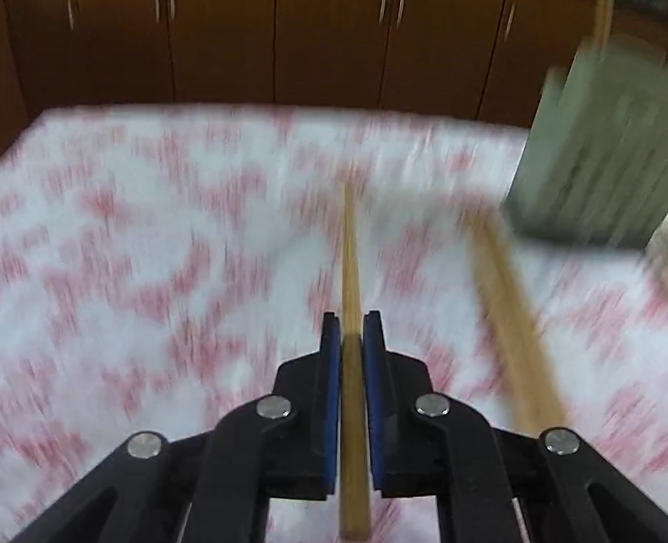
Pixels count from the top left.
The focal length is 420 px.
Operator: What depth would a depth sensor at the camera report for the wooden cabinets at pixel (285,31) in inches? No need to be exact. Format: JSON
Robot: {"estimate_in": 48}
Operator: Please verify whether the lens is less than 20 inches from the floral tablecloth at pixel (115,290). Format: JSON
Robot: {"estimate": true}
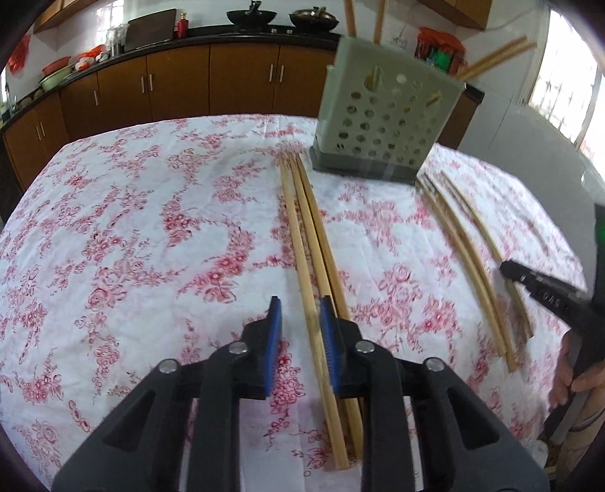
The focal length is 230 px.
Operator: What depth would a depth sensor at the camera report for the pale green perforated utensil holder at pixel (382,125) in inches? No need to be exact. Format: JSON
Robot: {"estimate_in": 8}
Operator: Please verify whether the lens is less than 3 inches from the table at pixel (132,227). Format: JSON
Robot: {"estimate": false}
